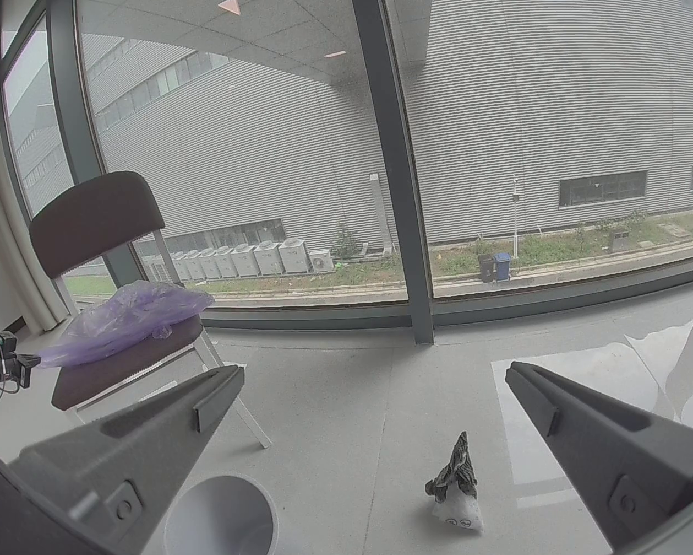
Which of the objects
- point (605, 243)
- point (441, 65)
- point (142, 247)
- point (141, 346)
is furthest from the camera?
point (142, 247)

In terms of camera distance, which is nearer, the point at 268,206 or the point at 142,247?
the point at 268,206

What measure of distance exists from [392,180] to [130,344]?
2.377 ft

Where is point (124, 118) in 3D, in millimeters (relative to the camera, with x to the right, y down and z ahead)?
(-1042, -674, 999)

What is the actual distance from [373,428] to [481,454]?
29.1 centimetres

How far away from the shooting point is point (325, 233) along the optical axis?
1032 mm

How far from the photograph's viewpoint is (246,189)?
101.8 cm

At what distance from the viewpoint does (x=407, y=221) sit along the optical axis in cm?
76.4

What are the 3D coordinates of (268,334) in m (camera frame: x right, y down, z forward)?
(-0.337, 0.249, 1.237)

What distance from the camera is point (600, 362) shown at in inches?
25.84

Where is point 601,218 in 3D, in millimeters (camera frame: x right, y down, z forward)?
(838, -162, 718)

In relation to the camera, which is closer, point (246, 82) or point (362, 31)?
point (362, 31)

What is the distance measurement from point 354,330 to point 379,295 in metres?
0.17

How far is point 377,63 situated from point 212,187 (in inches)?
31.45

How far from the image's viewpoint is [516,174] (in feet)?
2.42

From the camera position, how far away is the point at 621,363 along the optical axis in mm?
621

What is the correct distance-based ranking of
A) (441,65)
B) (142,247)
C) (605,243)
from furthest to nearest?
(142,247) > (605,243) > (441,65)

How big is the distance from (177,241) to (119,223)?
1.904 feet

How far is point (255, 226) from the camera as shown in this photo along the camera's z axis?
3.586 feet

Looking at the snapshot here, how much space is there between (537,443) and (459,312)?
0.49 m

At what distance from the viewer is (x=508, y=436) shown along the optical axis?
24.30 inches

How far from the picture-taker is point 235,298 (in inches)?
52.80
